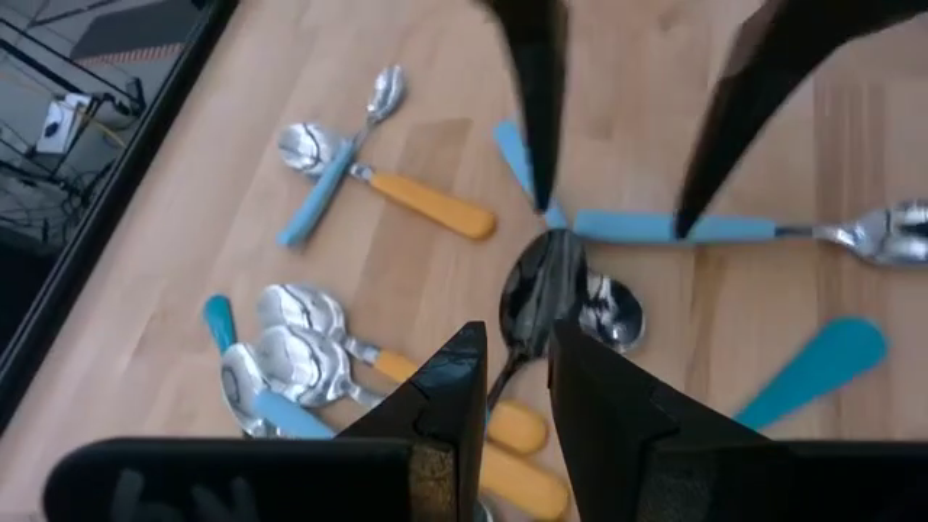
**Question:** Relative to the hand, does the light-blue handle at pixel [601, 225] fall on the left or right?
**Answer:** Going by the photo, right.

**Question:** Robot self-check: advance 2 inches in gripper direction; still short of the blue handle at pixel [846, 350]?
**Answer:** Yep.

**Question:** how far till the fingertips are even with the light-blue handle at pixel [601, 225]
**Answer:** Around 0.133 metres forward.

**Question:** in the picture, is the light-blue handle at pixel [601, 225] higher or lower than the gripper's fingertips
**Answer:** In the picture, the light-blue handle at pixel [601, 225] appears higher than the gripper's fingertips.

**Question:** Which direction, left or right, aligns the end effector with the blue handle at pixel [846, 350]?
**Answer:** I'm going with right.

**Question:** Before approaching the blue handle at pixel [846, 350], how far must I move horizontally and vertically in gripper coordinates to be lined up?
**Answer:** The gripper should go 0.137 metres right and 0.037 metres down.

